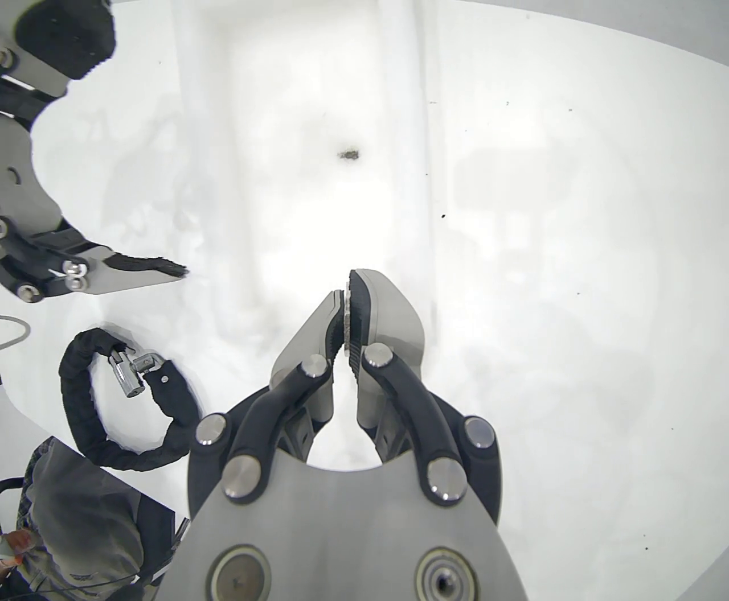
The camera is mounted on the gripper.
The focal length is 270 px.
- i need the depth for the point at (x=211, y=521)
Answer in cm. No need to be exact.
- 5 cm, roughly.
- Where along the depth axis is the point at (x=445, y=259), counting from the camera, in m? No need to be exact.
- I'd estimate 0.21 m.
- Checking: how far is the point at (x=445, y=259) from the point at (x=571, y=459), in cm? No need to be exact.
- Approximately 20 cm.
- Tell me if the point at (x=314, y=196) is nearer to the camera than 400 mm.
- yes
